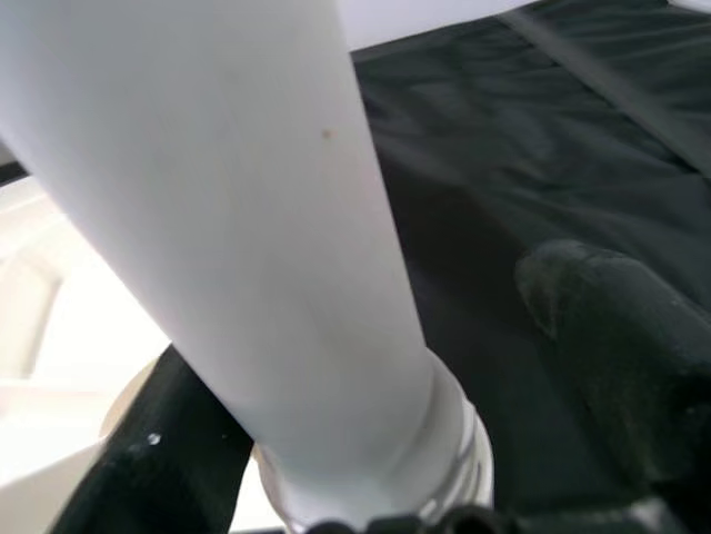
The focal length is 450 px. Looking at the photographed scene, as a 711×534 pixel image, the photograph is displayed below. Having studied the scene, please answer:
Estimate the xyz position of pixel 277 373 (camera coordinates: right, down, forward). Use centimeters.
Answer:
(-1.1, 1.5, 6.0)

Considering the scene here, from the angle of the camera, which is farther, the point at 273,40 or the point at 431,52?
the point at 431,52

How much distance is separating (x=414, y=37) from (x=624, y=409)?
486 mm

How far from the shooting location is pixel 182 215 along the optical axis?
5.5 centimetres

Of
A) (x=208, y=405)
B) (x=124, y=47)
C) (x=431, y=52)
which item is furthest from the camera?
(x=431, y=52)

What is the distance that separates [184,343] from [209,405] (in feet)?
0.04

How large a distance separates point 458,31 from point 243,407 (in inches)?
19.89

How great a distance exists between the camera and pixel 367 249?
63 millimetres

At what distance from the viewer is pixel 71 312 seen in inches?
11.04

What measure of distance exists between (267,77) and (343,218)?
2.0 cm

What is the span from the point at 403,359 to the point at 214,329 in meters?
0.03

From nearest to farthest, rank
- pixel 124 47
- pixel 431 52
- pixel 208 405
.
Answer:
1. pixel 124 47
2. pixel 208 405
3. pixel 431 52

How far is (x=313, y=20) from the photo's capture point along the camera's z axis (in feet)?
0.17

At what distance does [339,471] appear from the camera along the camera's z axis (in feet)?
0.24

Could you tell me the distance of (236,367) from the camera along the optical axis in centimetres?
6.0

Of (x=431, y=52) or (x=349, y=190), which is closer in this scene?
(x=349, y=190)

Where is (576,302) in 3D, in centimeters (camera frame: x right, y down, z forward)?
(3.7, 0.7, 7.6)

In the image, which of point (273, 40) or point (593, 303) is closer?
point (273, 40)

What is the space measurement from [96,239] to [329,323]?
33 millimetres

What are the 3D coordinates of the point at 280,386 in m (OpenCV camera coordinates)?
(-0.010, 0.017, 0.061)

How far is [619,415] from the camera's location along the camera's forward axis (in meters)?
0.07

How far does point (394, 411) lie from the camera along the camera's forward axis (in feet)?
0.23

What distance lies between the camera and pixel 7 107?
4.9 cm
